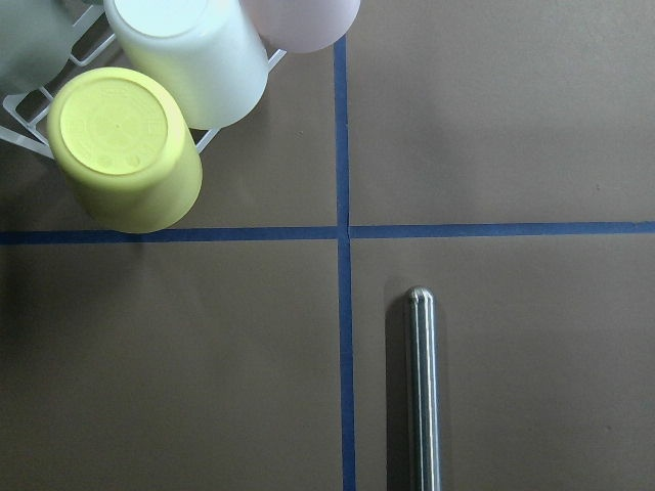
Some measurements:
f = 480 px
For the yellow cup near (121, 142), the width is 2.3in.
